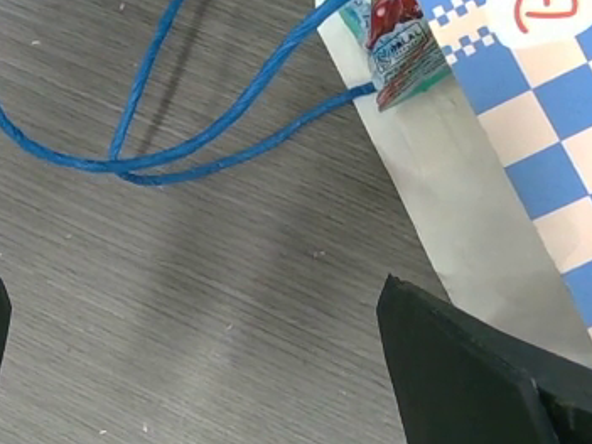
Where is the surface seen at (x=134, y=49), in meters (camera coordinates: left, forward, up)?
(0.071, 0.285, 0.076)

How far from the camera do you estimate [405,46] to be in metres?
0.221

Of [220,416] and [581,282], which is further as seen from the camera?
[220,416]

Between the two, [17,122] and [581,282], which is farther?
[17,122]

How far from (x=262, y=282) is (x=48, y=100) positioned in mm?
125

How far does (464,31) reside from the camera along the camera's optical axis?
0.141 meters

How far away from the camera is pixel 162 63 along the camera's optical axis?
28.5 cm

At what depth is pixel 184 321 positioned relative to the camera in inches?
10.93

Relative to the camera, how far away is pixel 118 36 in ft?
0.936

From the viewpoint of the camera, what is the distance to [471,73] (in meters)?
0.141

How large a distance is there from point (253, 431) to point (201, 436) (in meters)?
0.022

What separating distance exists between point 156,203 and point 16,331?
8.4 cm

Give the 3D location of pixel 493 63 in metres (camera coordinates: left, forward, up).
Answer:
(-0.040, 0.141, 0.032)

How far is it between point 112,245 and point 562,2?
7.88 inches

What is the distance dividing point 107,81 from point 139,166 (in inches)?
1.78

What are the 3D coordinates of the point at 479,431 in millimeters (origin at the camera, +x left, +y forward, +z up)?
(-27, 103, -31)

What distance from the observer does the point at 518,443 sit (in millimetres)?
91

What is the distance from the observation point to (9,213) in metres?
0.281

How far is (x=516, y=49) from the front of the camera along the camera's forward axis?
14.0 cm

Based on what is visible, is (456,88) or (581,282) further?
(456,88)

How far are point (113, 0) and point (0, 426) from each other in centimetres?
19.5
